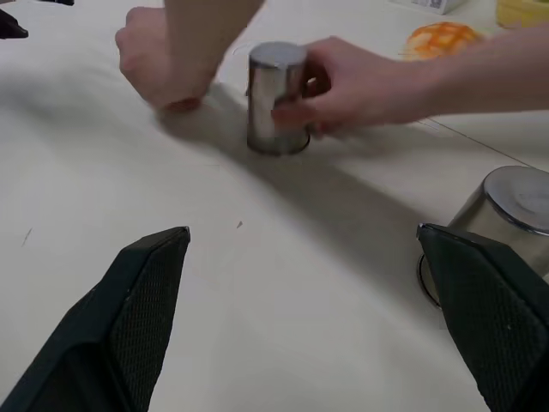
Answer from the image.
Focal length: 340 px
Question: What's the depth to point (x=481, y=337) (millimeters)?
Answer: 73mm

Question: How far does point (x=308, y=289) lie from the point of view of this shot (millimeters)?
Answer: 215mm

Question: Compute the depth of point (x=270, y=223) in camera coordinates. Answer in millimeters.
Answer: 251mm

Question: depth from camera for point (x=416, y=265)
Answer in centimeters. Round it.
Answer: 23cm

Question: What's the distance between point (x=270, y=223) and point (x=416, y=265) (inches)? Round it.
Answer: 4in

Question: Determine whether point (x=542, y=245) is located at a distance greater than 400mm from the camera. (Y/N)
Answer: N

